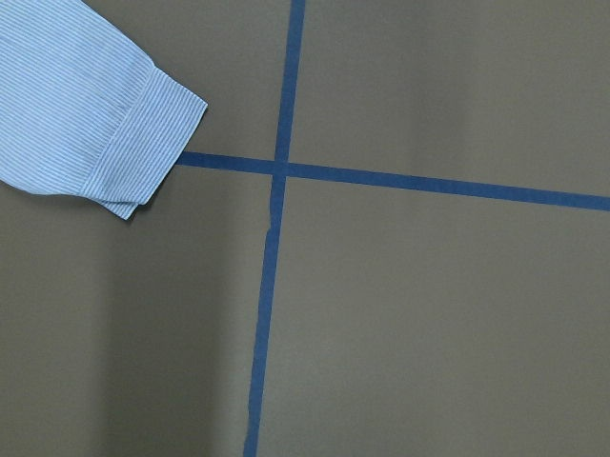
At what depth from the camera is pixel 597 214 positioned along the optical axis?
327mm

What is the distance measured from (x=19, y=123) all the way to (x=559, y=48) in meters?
0.389

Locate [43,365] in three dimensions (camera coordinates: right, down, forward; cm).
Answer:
(-19.6, 10.3, 32.7)

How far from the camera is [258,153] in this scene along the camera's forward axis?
318 mm

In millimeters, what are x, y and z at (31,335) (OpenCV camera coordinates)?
(-203, 80, 325)

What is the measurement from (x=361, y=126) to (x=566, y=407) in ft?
0.876

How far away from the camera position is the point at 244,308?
0.327 metres

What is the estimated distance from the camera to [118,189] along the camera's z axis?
313 millimetres

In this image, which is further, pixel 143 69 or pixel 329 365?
pixel 329 365

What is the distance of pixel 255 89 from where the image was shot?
314mm

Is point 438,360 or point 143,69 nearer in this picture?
point 143,69

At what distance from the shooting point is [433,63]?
31.6cm

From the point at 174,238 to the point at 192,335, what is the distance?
7.4 centimetres

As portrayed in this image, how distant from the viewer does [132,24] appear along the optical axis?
31.0 cm

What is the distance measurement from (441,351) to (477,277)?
0.062 m

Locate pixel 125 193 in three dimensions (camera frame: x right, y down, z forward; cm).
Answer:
(-12.8, -2.4, 31.1)

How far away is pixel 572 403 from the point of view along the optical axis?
0.338m

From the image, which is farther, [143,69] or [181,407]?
[181,407]

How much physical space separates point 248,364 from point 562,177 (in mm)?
271

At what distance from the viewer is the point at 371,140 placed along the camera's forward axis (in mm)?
319

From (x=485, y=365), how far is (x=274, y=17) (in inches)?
11.78
